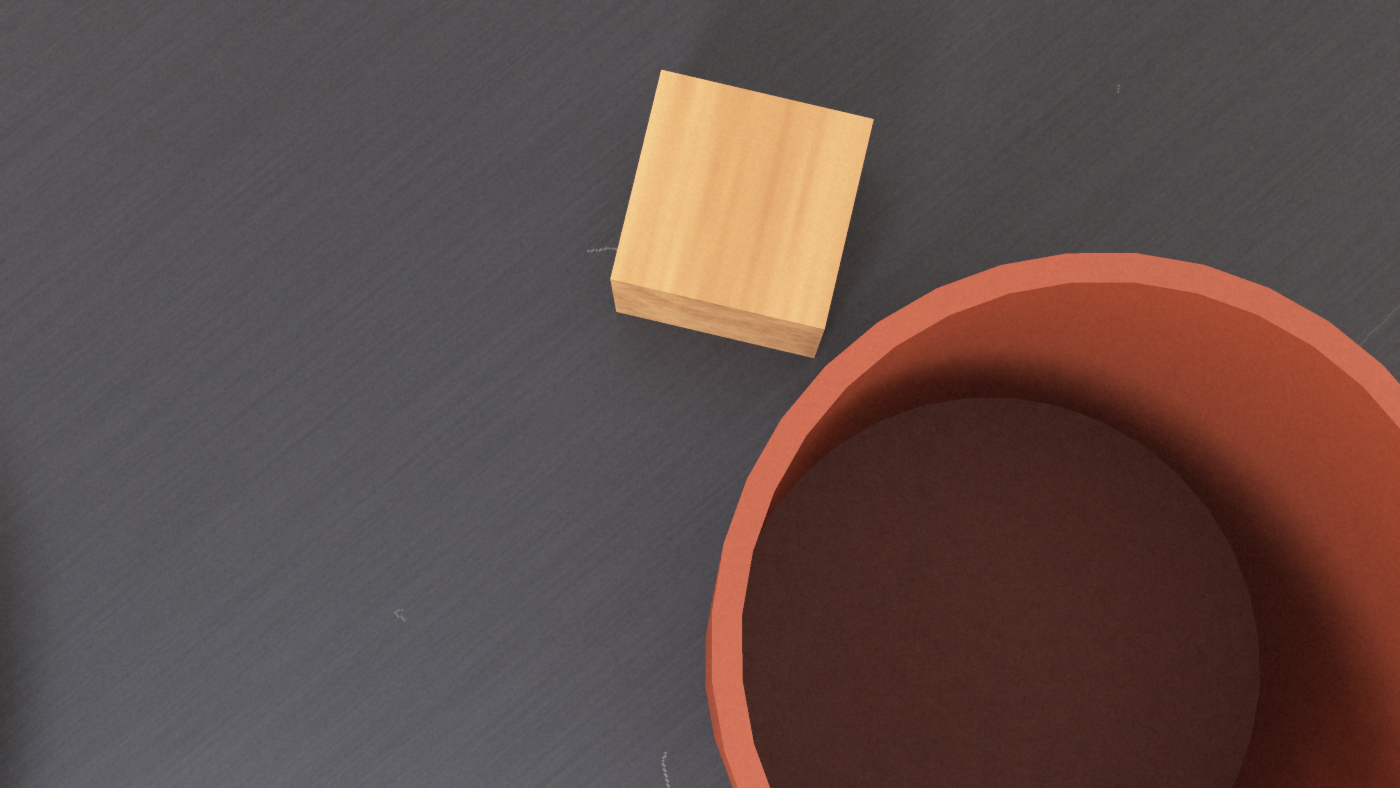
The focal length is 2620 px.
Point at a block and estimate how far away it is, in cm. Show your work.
Position in the image: (739, 213)
Endpoints: (632, 188), (845, 239)
Apparent span = √((845 − 632)² + (239 − 188)²) = 219 px
Real span ≈ 2.9 cm
Depth = focal length × real span / apparent span = 2620 × 2.9 / 219 = 34.7 cm
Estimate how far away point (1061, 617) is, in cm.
35.9
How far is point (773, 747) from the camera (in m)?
0.357
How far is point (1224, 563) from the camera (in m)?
0.360
